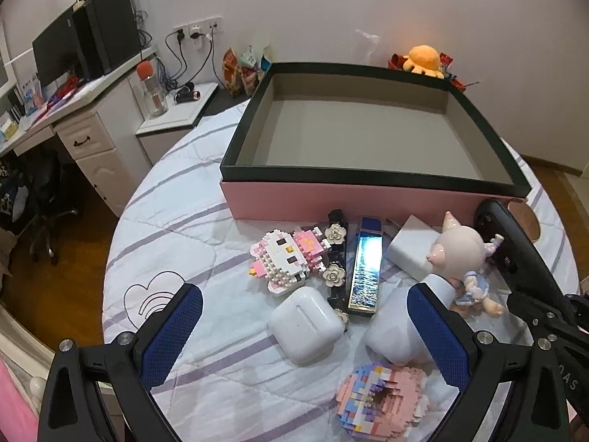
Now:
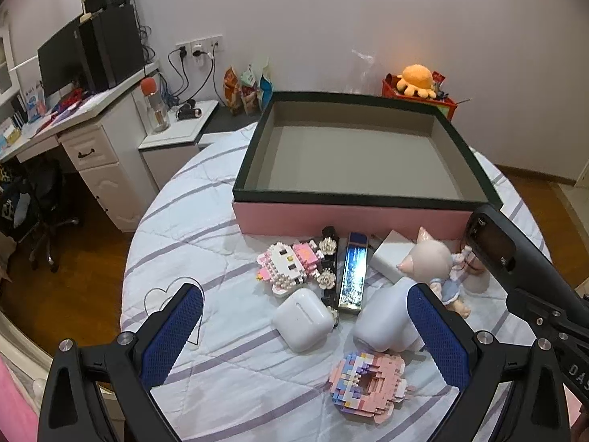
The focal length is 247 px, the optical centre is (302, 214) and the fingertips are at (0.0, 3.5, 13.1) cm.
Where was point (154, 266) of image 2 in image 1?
[136, 258]
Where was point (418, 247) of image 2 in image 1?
[447, 235]
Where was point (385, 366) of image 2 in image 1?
[404, 381]
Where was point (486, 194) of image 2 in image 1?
[510, 176]
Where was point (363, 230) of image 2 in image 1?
[377, 215]
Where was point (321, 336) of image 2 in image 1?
[327, 345]
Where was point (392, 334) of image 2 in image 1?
[414, 343]
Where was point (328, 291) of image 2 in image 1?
[336, 289]
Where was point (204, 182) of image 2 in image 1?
[194, 162]
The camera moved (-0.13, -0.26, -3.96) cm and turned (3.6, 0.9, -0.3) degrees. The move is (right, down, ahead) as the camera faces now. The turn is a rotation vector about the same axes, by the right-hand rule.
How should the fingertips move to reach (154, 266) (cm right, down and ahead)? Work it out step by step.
Match in image 1: (136, 258)
Lens distortion: too large to triangulate
Depth ≈ 22.2 cm
Right of the camera ≈ -15.5 cm
Down from the camera ≈ 5.5 cm
Offset = (right, down, depth) - fingertips = (-15.5, 5.5, 22.2) - (0.0, 3.5, 13.1) = (-15.5, 2.0, 9.1) cm
Would closing now pinch that exact spot? no
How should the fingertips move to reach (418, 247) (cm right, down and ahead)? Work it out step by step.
Match in image 1: (447, 235)
Lens distortion: too large to triangulate
Depth ≈ 18.9 cm
Right of the camera ≈ 9.7 cm
Down from the camera ≈ 2.8 cm
Offset = (right, down, depth) - fingertips = (9.7, 2.8, 18.9) - (0.0, 3.5, 13.1) = (9.7, -0.7, 5.8) cm
Would closing now pinch that exact spot? no
